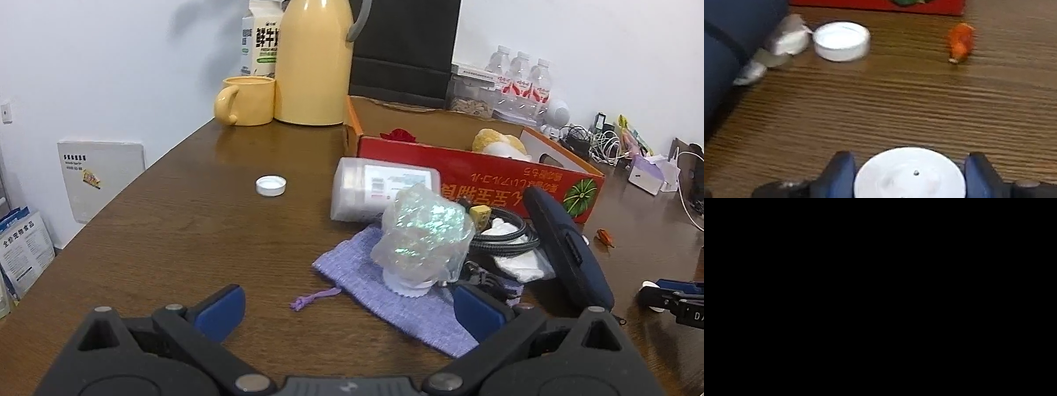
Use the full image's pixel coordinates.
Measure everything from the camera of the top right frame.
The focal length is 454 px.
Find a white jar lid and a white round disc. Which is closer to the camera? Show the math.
White jar lid: pixel (841, 42), depth ~ 24.8 cm
White round disc: pixel (909, 194), depth ~ 13.6 cm
Compare the depths: 13.6 < 24.8
Answer: white round disc
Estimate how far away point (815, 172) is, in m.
0.177
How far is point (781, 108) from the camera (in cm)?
21.3
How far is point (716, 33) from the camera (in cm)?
20.4
